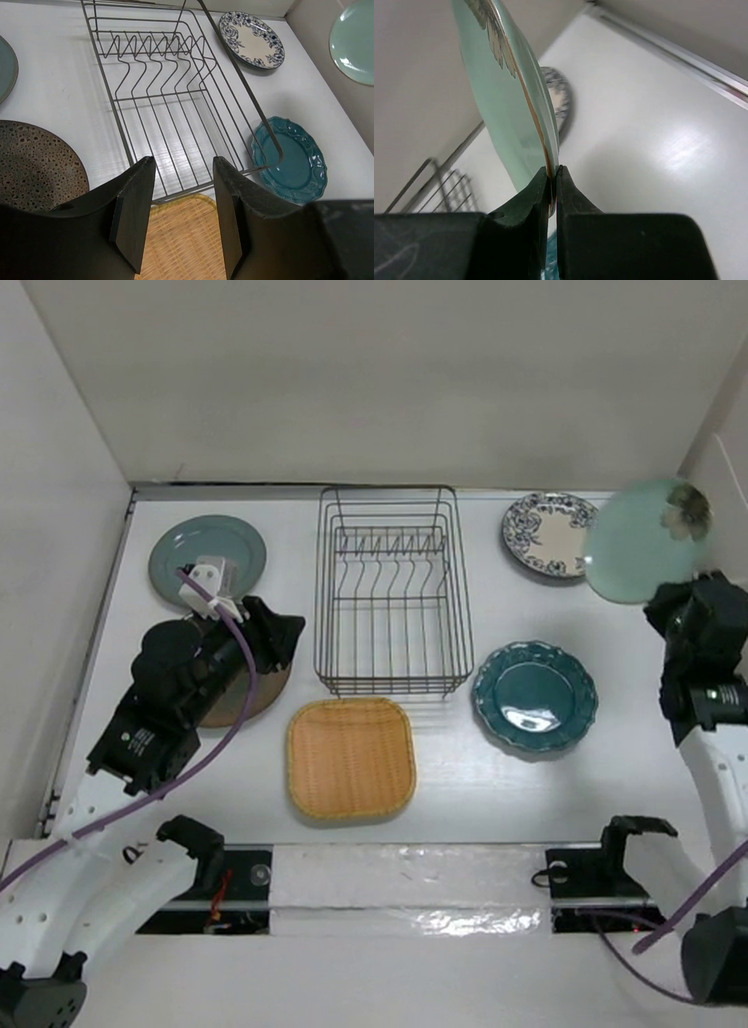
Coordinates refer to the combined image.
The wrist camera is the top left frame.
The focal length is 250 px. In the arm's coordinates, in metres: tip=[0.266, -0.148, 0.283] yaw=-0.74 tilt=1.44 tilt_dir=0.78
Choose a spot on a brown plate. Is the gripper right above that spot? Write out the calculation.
Brown plate: pixel (28, 167)
Where the gripper would land: (124, 231)
Offset right in the image ≈ -0.151 m
Offset up in the image ≈ 0.078 m
Image right, in the arm's axes = (cos(yaw), sin(yaw)) = (cos(-0.74), sin(-0.74)) = (0.738, -0.674)
Image up, in the arm's axes = (-sin(yaw), cos(yaw)) = (0.674, 0.738)
Move = offset right × image right + offset up × image up = -0.151 × (0.738, -0.674) + 0.078 × (0.674, 0.738) = (-0.059, 0.159) m
Goal = tip + move = (0.266, -0.148) + (-0.059, 0.159) = (0.207, 0.011) m
Distance to move = √((-0.059)² + 0.159²) = 0.170 m
Lined up (within 0.02 m)? 0.170 ≥ 0.02, so no
